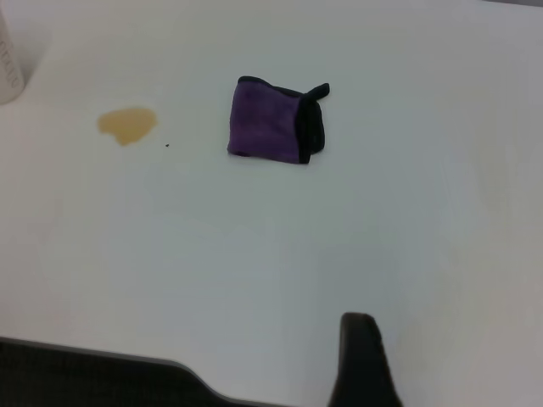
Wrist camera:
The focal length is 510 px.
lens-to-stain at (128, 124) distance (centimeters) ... 61.5
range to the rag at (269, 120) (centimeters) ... 60.7
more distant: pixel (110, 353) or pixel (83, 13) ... pixel (83, 13)
